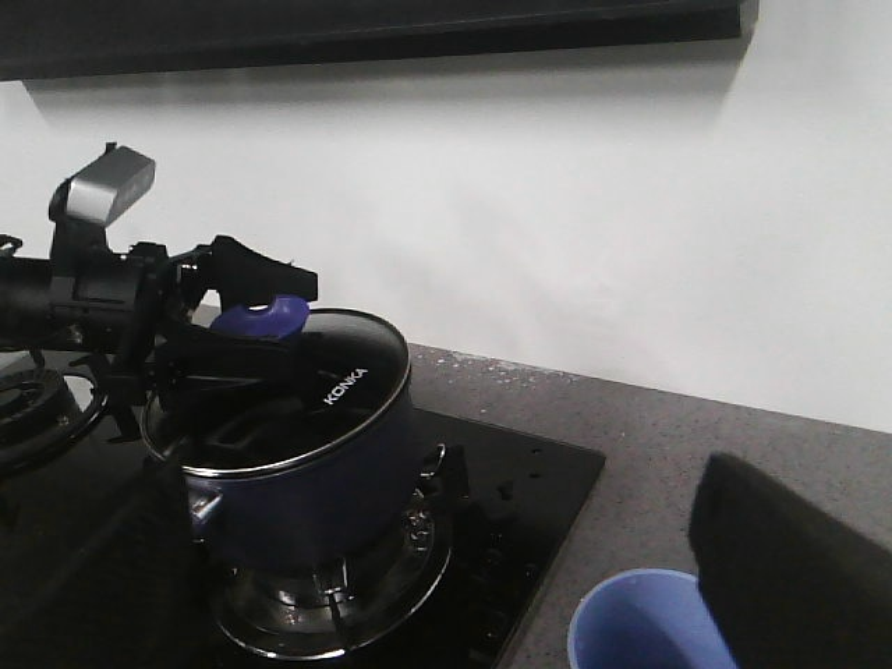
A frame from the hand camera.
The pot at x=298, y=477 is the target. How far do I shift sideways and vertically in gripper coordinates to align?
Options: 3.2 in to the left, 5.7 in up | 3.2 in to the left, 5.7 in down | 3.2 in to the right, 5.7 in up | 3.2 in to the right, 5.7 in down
3.2 in to the left, 5.7 in down
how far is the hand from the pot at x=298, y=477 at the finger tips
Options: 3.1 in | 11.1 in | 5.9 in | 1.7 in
11.1 in
